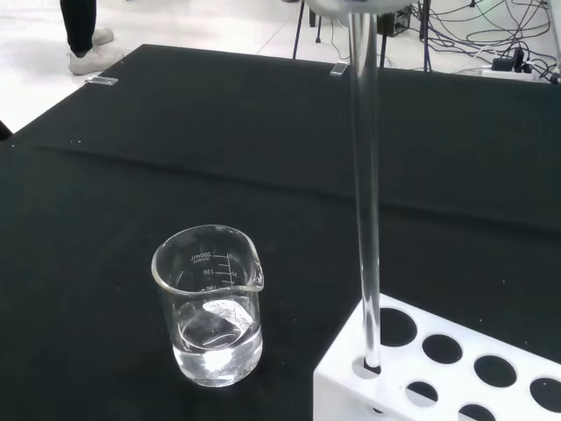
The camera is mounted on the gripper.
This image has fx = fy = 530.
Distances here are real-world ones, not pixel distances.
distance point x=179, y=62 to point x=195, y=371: 59.6 centimetres.
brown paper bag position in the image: Not in view.
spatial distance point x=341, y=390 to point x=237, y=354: 10.9 centimetres.
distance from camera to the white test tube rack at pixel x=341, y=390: 28.3 centimetres.
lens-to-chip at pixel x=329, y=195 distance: Chip not visible.
